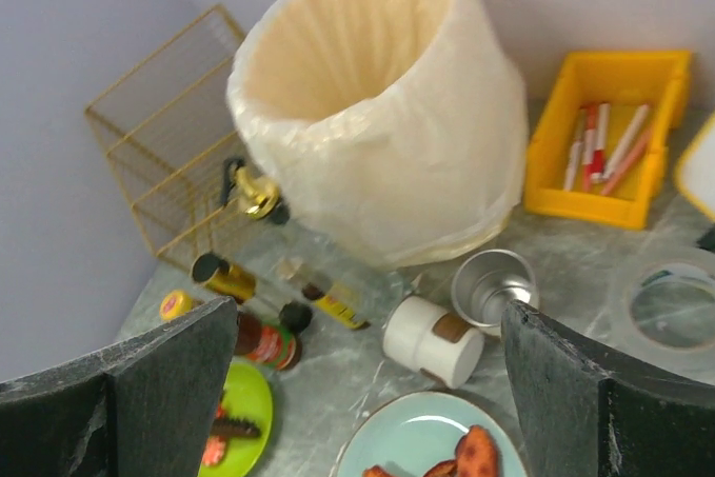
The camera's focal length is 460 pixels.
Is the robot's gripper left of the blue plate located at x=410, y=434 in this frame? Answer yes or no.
yes
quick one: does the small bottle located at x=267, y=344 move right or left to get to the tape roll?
right
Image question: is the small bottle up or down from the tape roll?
down
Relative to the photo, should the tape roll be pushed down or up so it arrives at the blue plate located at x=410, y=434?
down
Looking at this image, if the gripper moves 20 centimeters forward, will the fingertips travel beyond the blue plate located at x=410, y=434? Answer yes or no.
yes
